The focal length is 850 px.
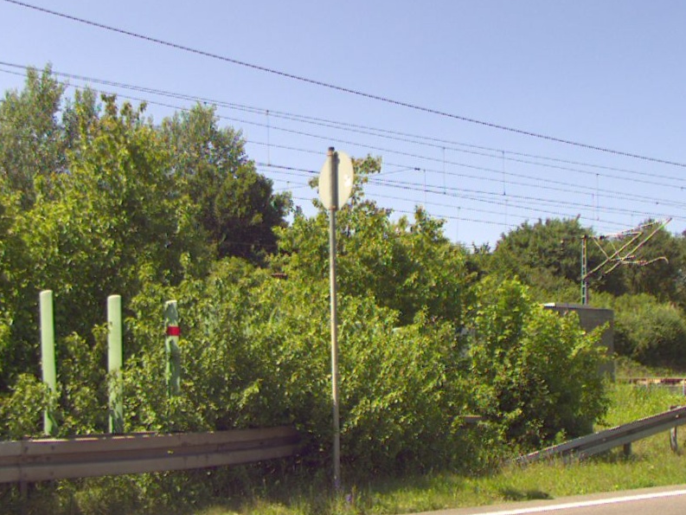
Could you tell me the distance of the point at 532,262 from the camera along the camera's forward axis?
209ft

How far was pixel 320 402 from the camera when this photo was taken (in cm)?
863

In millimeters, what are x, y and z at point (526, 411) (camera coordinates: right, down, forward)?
(2864, 2370, 14018)

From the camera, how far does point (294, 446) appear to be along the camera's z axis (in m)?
9.53

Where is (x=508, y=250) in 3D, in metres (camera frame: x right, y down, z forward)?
(10.99, -0.32, 60.83)

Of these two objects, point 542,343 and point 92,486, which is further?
point 542,343

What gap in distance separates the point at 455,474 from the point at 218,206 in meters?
37.8

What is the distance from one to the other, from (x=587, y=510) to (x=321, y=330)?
3.22 m

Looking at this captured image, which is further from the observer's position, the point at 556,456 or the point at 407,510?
the point at 556,456

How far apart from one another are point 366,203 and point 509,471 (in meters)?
5.95

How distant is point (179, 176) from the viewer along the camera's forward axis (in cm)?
1116

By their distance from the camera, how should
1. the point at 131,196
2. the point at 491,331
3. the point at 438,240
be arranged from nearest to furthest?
the point at 131,196, the point at 491,331, the point at 438,240

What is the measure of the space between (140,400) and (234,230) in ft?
127

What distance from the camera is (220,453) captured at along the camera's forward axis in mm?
7809

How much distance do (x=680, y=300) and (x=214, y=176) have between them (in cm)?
4006

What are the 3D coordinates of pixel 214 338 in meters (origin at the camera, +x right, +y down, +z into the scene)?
(-1.17, 0.71, 7.69)

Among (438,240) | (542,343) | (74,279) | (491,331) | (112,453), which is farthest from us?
(438,240)

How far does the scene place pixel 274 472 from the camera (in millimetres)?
8344

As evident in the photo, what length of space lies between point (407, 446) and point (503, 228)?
58.6 meters

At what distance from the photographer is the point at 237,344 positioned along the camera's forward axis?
8271mm

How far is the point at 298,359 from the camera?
29.1 ft

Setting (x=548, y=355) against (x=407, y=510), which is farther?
(x=548, y=355)

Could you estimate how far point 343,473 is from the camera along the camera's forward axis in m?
8.76
